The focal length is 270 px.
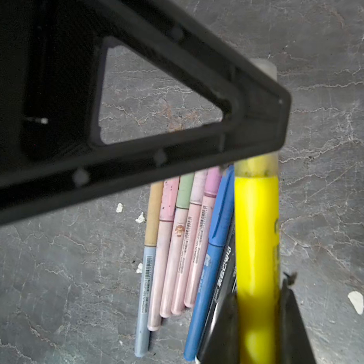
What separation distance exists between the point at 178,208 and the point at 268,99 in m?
0.168

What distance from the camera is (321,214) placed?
0.547ft

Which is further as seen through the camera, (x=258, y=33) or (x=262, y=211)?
(x=258, y=33)

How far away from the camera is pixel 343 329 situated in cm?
15.2

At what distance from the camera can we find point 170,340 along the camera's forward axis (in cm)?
23.3

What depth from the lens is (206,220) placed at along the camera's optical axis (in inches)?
8.18

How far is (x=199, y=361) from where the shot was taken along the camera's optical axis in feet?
0.244

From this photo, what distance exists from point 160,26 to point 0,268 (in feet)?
1.351

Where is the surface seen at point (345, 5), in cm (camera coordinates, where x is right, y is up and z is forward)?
(12.1, 12.5, 16.8)

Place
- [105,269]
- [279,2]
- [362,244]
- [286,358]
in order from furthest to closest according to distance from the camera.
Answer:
[105,269]
[279,2]
[362,244]
[286,358]

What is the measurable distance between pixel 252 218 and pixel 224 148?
0.025 meters

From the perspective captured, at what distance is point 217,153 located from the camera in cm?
6.9

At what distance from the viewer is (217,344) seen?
0.076m

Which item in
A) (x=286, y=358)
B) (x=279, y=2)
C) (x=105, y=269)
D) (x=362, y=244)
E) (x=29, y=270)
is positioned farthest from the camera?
(x=29, y=270)

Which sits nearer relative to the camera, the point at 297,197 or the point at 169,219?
the point at 297,197

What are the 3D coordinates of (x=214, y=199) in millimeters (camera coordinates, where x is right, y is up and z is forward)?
(26, -12, 206)

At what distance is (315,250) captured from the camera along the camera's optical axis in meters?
0.167

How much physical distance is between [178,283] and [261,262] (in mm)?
149

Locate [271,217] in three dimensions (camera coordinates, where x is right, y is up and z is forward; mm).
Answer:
(29, -11, 83)

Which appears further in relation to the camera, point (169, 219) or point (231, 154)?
point (169, 219)

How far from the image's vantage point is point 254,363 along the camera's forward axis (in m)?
0.084

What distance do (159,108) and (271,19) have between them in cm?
13.1

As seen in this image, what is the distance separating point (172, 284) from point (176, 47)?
0.638 ft
